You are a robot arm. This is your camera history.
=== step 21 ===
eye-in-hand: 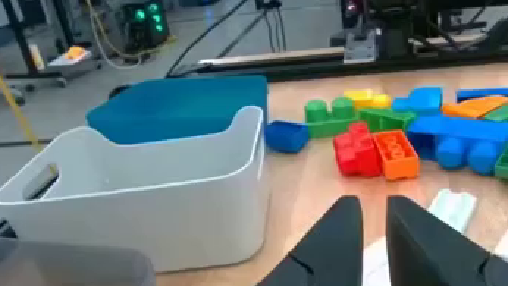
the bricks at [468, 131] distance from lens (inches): 17.2
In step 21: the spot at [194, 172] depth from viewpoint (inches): 19.3
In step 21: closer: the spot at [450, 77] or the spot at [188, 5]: spot at [450, 77]
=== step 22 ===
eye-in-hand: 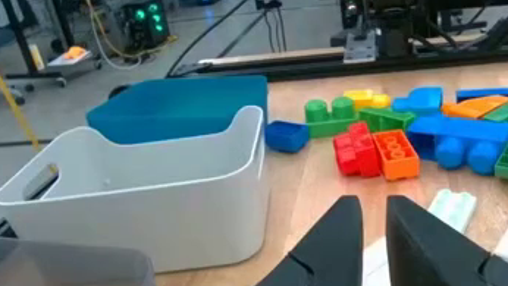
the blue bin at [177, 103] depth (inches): 25.5
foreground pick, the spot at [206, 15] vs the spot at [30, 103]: spot at [30, 103]
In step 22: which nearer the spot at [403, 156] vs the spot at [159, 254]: spot at [159, 254]
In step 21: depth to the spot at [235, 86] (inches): 24.6
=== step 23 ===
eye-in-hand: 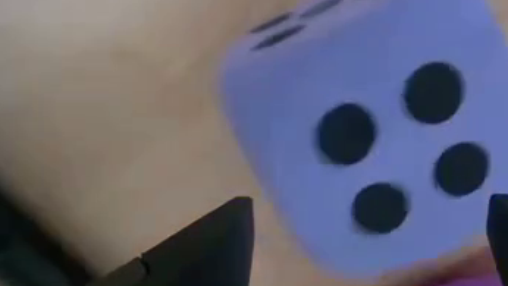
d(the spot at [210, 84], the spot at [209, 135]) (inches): 0.9
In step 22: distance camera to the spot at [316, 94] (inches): 28.0
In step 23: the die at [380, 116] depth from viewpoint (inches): 4.6
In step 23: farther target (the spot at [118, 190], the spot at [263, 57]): spot at [118, 190]
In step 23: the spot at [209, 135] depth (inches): 8.1
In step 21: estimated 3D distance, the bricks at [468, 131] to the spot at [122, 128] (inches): 14.7
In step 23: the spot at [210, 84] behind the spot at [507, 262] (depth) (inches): 4.2
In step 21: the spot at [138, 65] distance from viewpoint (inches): 145.9
